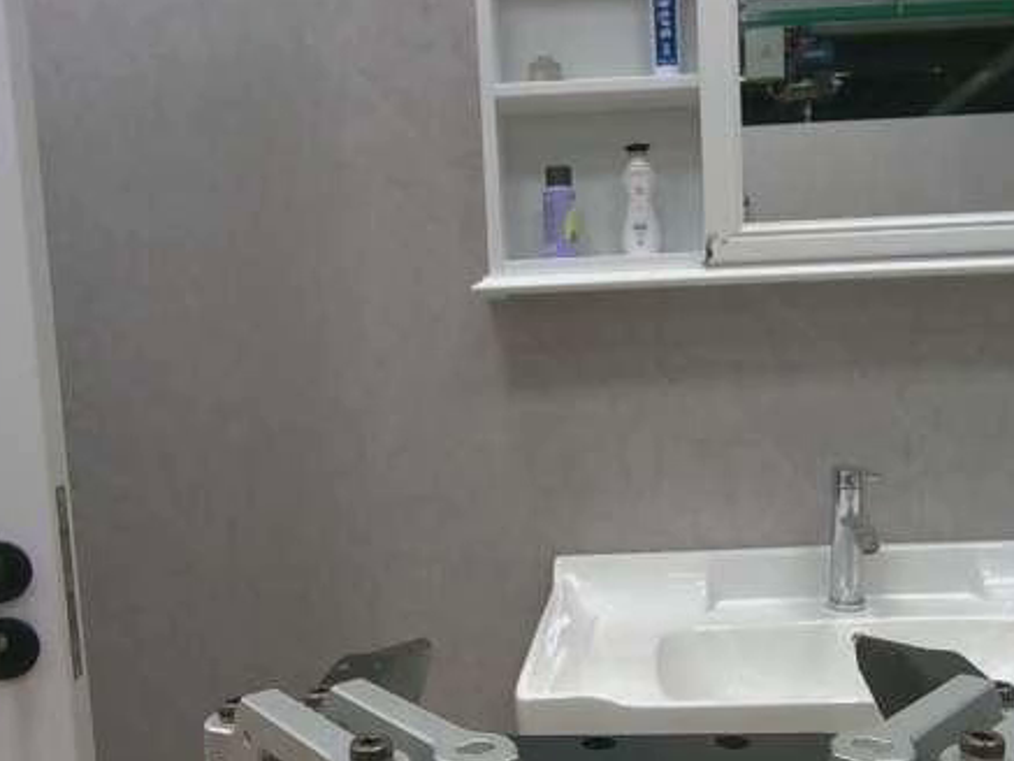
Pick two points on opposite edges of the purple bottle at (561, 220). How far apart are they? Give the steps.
Physical span ≈ 11.2 cm
Opposite edges: (561, 165), (561, 256)
Span in the image = 256 - 165 = 91 px
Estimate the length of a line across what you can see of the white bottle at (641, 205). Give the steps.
Physical span ≈ 13.5 cm
Opposite edges: (641, 145), (641, 254)
Span in the image = 254 - 145 = 109 px
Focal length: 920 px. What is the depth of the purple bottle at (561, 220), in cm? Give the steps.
Depth = focal length * physical span / span in the image = 920 * 11.2 / 91 = 113.2 cm
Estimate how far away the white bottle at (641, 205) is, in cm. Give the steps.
Depth = focal length * physical span / span in the image = 920 * 13.5 / 109 = 113.9 cm
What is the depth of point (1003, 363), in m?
1.208
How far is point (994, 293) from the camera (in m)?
1.198
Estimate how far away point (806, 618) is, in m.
1.172
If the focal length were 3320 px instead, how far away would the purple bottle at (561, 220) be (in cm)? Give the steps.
Depth = focal length * physical span / span in the image = 3320 * 11.2 / 91 = 408.6 cm
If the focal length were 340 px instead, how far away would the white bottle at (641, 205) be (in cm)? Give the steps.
Depth = focal length * physical span / span in the image = 340 * 13.5 / 109 = 42.1 cm
